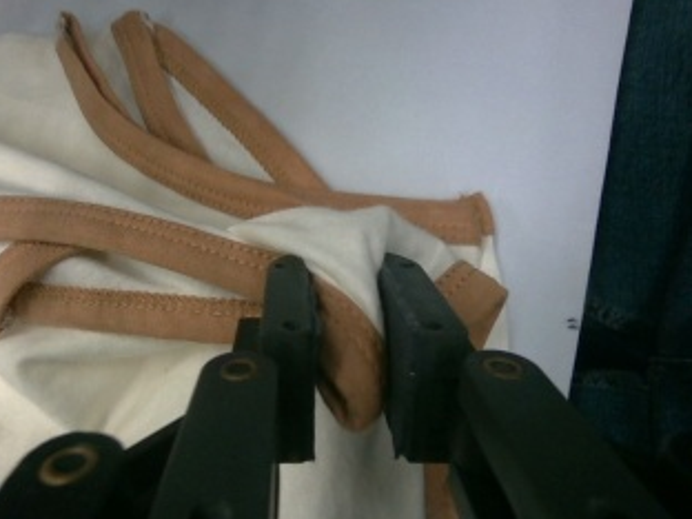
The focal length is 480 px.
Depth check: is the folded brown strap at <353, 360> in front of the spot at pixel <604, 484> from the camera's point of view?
No
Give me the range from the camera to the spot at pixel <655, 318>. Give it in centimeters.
~23 centimeters
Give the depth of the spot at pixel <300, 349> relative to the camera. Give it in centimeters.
~8 centimeters
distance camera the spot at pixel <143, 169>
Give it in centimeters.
~15 centimeters
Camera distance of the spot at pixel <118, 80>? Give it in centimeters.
~16 centimeters
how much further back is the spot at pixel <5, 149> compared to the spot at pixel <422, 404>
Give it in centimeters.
~5 centimeters
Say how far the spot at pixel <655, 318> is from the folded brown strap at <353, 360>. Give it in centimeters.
~20 centimeters
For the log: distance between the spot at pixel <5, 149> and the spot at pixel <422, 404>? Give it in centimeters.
~13 centimeters
